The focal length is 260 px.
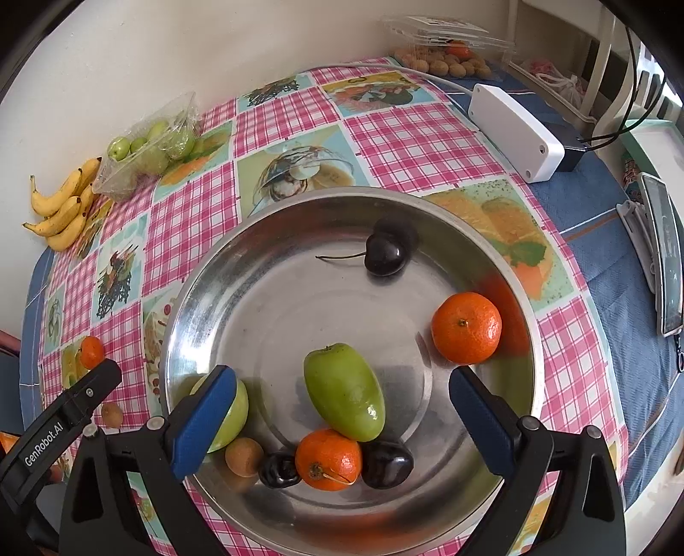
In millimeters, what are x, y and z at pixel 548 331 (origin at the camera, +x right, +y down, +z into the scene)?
(145, 26, 139)

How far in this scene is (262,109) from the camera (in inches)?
11.07

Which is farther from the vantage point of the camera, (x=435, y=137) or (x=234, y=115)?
(x=234, y=115)

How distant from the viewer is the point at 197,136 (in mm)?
277

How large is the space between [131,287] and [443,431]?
1.021 feet

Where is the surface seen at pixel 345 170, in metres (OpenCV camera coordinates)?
(0.004, -0.109, 0.212)

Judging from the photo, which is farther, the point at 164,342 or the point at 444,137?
the point at 444,137

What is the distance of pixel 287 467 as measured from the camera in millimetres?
124

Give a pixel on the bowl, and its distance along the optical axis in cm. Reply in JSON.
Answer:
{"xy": [257, 300], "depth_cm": 18.2}

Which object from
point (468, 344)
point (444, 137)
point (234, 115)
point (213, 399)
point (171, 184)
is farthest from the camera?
point (234, 115)

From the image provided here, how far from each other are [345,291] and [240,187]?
0.152m

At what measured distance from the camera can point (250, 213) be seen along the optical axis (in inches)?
8.41

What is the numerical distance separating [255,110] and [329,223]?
26.0 cm

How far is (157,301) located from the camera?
0.201 meters

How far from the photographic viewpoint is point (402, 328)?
6.32 inches

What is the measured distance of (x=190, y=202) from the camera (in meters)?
0.235

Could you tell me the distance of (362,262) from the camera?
0.178 metres

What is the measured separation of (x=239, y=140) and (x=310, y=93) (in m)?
0.121
